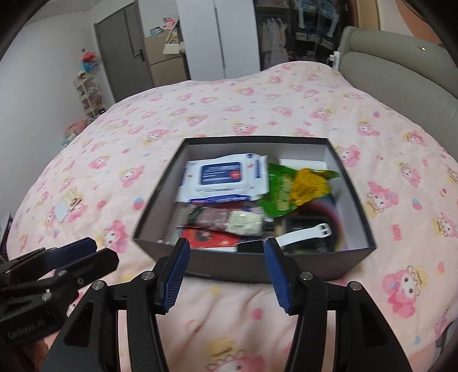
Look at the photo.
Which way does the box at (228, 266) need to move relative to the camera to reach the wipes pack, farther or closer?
farther

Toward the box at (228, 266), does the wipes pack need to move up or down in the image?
down

